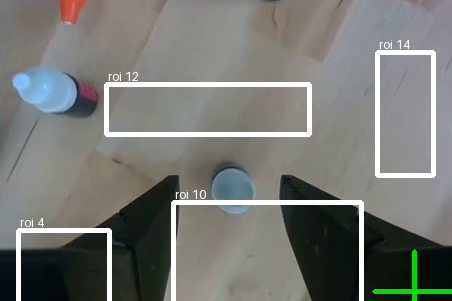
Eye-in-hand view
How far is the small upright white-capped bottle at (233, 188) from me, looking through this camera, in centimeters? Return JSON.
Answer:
{"answer_cm": 11.8}
